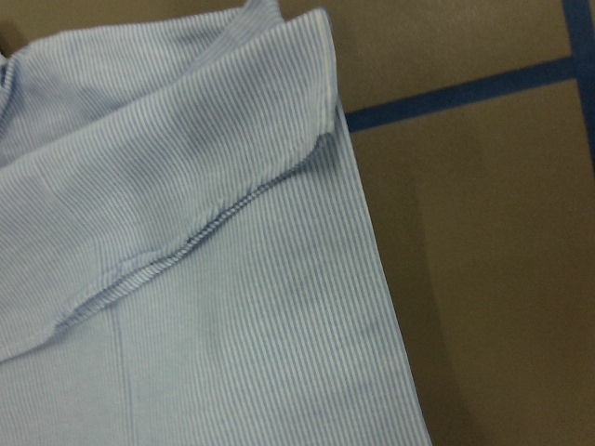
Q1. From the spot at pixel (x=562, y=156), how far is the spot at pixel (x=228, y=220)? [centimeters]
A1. Roughly 14.7 centimeters.

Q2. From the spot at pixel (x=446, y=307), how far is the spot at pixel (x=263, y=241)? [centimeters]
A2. Roughly 8.9 centimeters.

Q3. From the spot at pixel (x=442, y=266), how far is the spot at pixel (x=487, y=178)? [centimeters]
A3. Roughly 4.4 centimeters.

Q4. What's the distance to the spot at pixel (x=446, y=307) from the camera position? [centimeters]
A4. Roughly 19.8 centimeters.

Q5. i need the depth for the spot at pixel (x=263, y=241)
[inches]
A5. Roughly 7.4 inches.

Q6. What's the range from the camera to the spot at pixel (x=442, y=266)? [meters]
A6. Roughly 0.197 meters.

